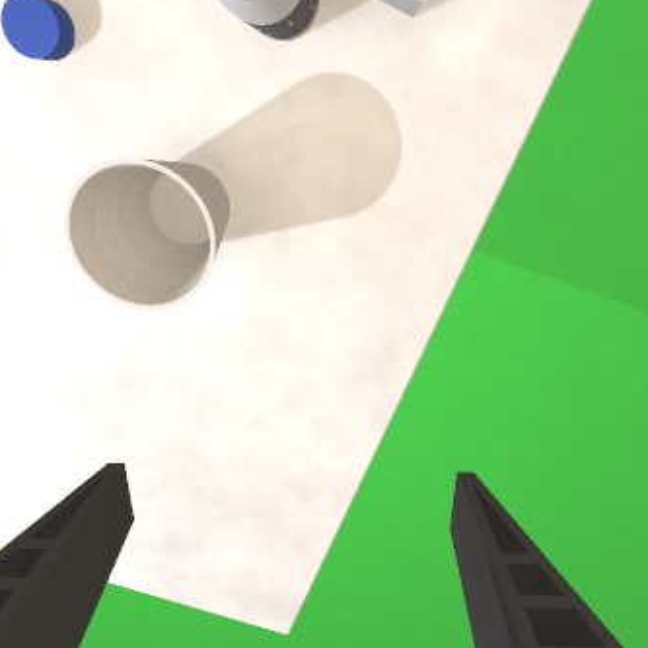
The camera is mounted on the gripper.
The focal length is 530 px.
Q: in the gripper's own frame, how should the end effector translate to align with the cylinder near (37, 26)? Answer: Left: 173 millimeters, up: 119 millimeters.
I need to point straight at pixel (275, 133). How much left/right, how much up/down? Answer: Left: 35 millimeters, up: 59 millimeters.
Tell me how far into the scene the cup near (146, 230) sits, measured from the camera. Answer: Around 366 millimeters.
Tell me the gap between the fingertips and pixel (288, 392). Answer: Around 321 millimeters.
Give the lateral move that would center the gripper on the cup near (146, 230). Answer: Left: 124 millimeters.
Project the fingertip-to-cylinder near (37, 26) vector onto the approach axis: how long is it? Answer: Around 268 millimeters.
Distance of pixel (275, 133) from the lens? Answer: Around 353 millimeters.
